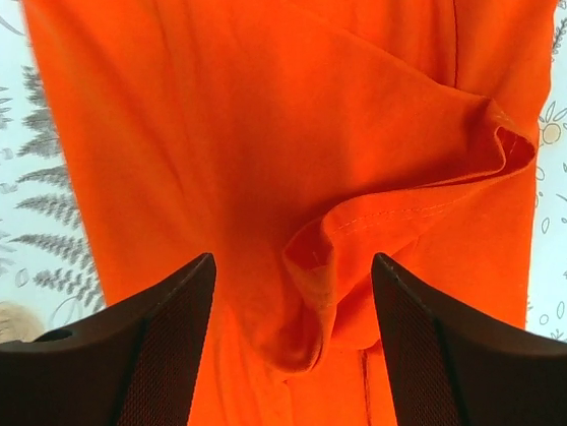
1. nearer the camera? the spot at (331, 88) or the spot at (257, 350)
the spot at (331, 88)
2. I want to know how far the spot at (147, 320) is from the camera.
86 millimetres
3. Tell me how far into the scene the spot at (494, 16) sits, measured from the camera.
175 millimetres
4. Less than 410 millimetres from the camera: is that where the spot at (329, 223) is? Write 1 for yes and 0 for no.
1
